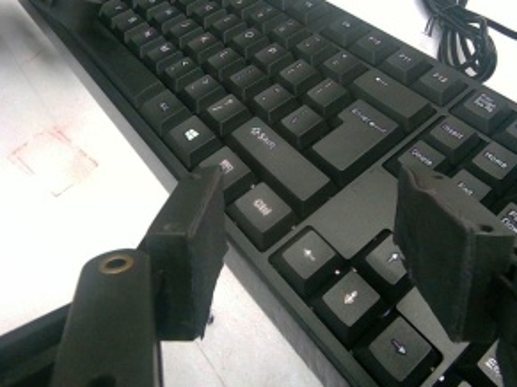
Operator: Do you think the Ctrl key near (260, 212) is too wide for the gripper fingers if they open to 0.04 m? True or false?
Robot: false
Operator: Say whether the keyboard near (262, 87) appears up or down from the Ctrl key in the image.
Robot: up
